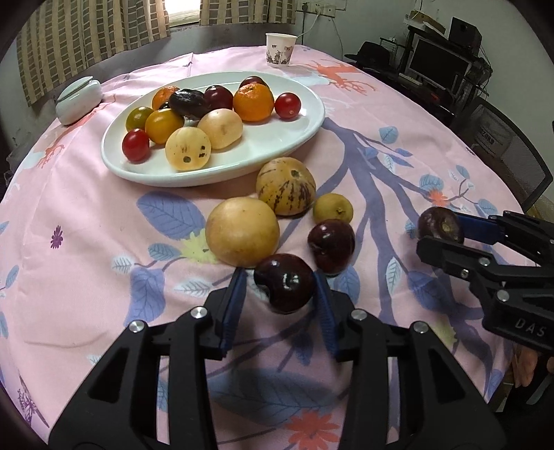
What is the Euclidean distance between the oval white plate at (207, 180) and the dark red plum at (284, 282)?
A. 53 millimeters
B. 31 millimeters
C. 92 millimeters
C. 92 millimeters
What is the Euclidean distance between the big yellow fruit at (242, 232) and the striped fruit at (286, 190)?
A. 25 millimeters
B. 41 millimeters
B. 41 millimeters
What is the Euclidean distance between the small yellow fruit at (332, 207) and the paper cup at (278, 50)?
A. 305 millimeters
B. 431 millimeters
B. 431 millimeters
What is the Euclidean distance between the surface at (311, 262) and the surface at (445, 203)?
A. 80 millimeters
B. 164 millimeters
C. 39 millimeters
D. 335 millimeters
B. 164 millimeters
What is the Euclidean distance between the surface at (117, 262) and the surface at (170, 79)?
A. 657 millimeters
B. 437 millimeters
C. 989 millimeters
B. 437 millimeters
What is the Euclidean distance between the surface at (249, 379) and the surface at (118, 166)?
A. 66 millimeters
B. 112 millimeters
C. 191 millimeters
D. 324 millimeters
C. 191 millimeters
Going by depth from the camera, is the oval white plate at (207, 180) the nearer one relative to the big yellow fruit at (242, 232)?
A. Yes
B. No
B. No
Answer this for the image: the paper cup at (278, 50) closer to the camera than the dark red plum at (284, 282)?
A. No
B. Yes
A. No
